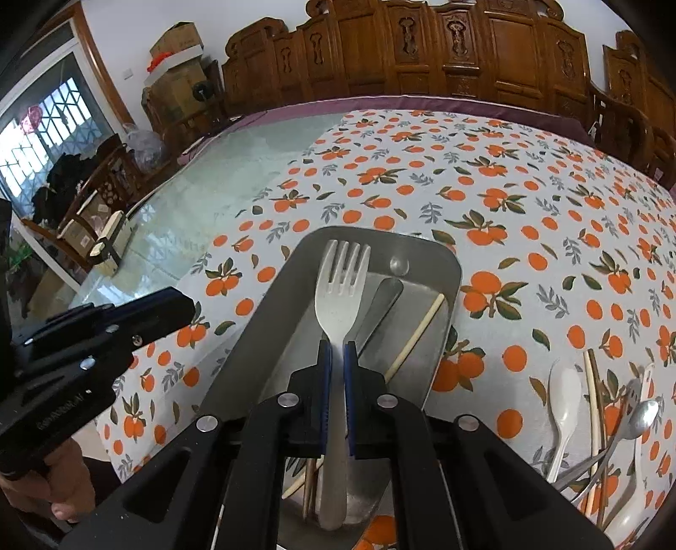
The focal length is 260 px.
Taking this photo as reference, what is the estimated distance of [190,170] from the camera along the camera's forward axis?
619mm

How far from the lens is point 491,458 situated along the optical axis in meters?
0.050

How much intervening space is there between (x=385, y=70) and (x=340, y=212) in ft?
3.564

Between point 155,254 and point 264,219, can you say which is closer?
point 264,219

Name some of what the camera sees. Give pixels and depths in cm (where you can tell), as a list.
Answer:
- pale fork [341,291]: 14.4 cm
- metal tray [270,305]: 18.3 cm
- metal spoon [639,416]
- tablecloth [527,203]: 23.5 cm
- white spoon [562,406]
- flat metal handle [380,308]: 20.7 cm

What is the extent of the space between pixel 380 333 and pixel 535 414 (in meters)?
0.137

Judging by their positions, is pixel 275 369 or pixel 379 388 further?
pixel 275 369

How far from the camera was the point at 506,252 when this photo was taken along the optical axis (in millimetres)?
207

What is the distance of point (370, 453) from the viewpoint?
67 mm

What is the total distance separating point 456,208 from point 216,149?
73.1 centimetres

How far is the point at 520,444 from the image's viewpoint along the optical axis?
11.8 cm

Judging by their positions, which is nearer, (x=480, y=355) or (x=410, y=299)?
(x=480, y=355)

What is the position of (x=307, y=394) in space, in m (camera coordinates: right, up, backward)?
(-0.010, -0.038, -0.084)

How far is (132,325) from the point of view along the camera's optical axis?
9.4 cm

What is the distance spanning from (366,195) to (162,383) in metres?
0.320

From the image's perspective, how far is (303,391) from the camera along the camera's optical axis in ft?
0.283

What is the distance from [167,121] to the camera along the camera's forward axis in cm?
124.0

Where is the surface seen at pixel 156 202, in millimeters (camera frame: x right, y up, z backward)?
(-491, 225, -558)
